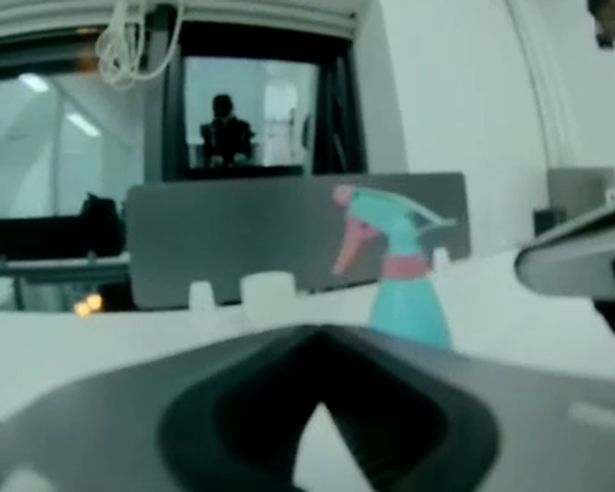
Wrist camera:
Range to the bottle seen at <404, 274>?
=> It's 19.3cm away.
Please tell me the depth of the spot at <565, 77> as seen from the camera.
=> 113.2cm from the camera.
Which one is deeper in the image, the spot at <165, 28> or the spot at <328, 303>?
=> The spot at <165, 28> is further away.
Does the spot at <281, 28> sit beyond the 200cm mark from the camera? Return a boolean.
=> false
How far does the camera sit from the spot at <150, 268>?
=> I'd estimate 50.4cm.
